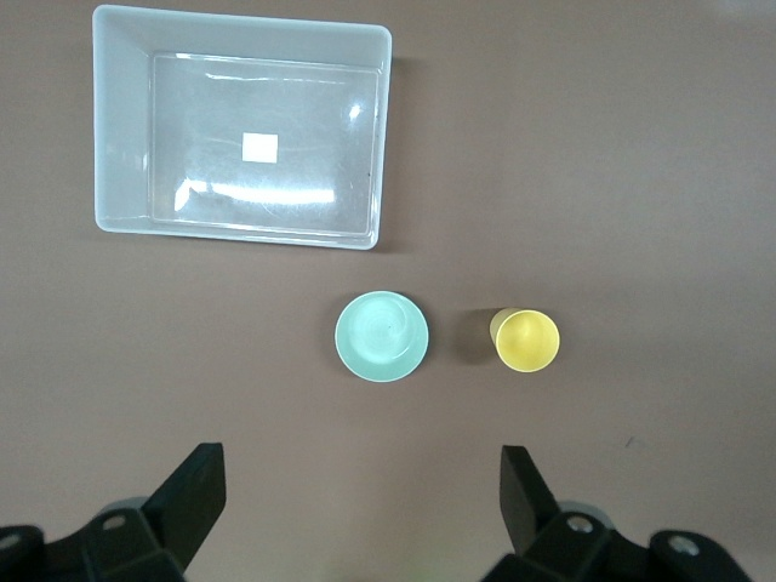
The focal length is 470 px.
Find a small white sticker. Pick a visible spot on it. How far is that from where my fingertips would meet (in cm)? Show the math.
Where the fingertips would meet: at (362, 473), depth ≈ 16.4 cm
Small white sticker: at (260, 146), depth ≈ 61.0 cm
Forward = object depth − fingertip depth = 61.0 − 16.4 = 44.6 cm
Right of the fingertips ≈ -16.1 cm
Down from the fingertips ≈ -25.8 cm
Straight-line distance = √(forward² + right² + down²) = √(44.6² + (-16.1)² + (-25.8)²) = 54.0 cm
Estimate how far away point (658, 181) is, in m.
0.619
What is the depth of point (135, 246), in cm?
62.6
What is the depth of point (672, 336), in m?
0.648
